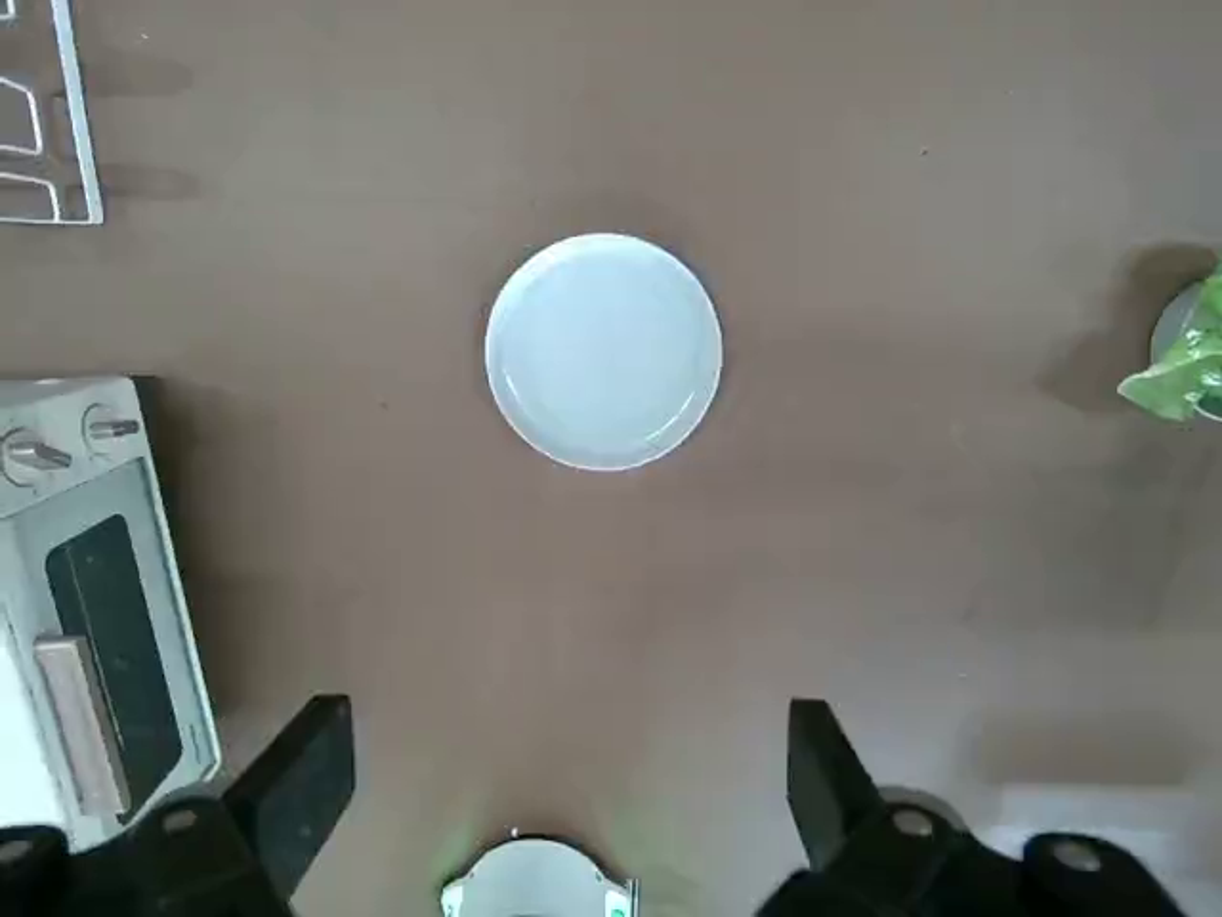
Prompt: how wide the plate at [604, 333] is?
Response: Approx. 18.4 cm.

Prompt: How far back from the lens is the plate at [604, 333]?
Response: Approx. 58.2 cm.

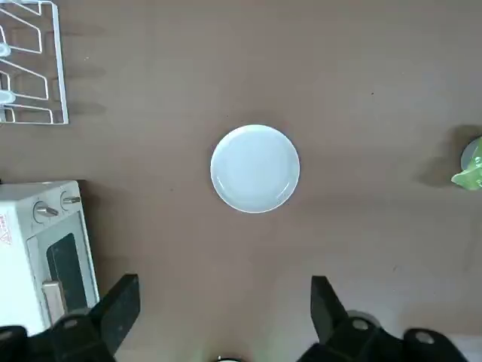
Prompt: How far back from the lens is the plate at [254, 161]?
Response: Approx. 61.1 cm.

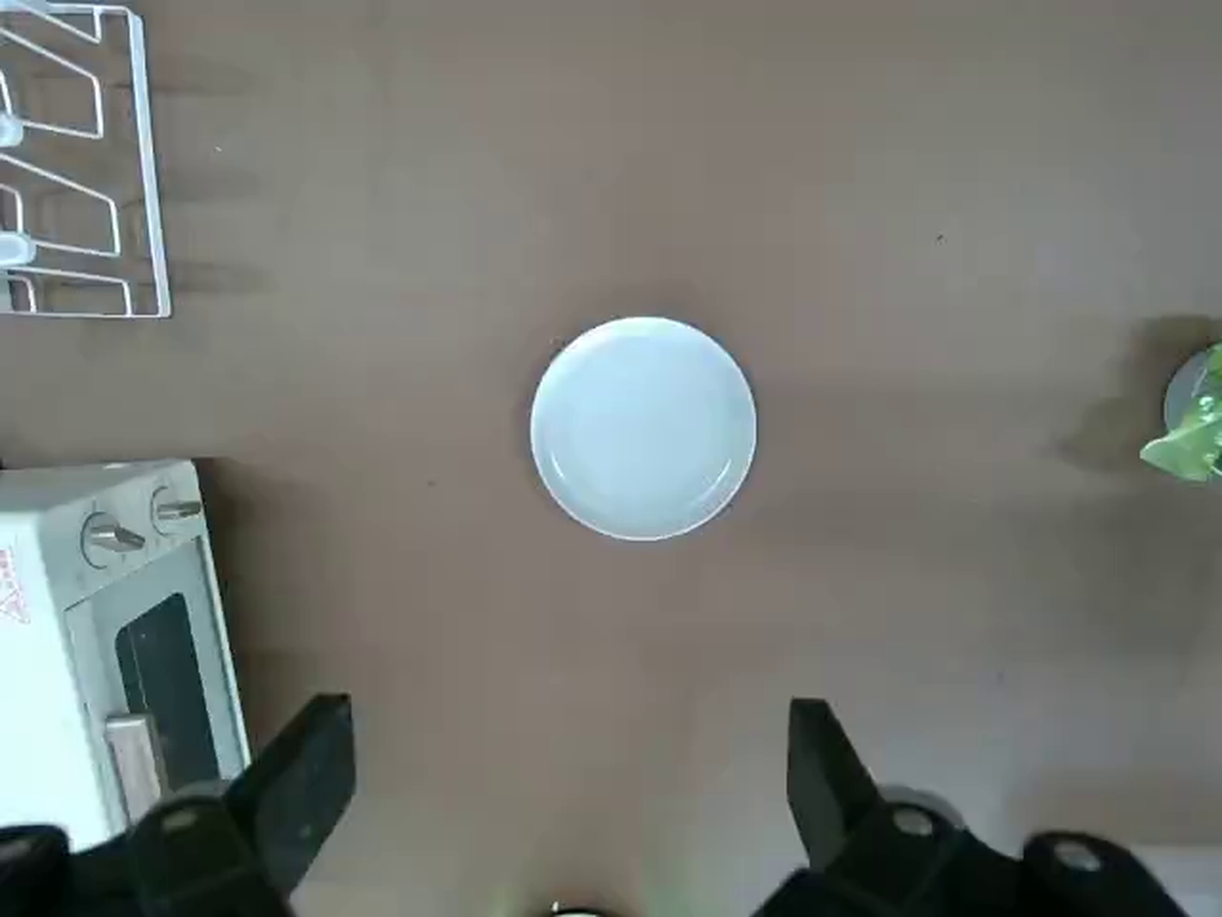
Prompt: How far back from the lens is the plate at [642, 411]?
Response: Approx. 61.2 cm.

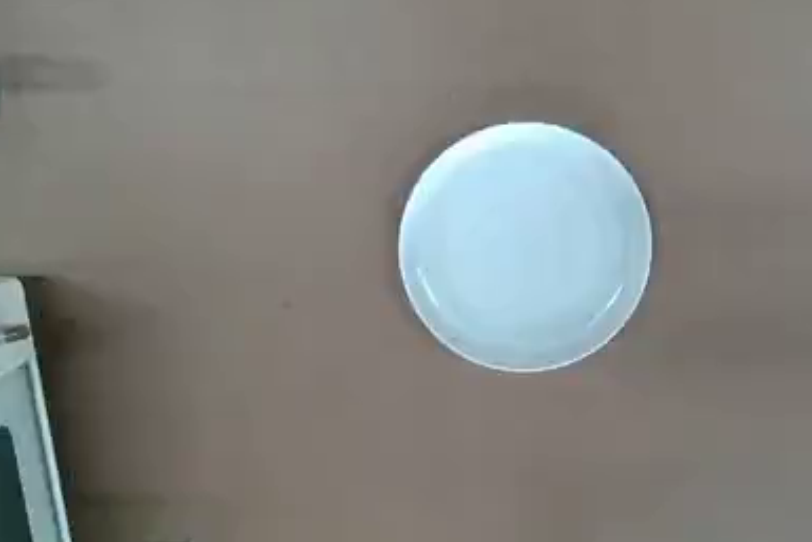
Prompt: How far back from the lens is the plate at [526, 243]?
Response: Approx. 60.6 cm.

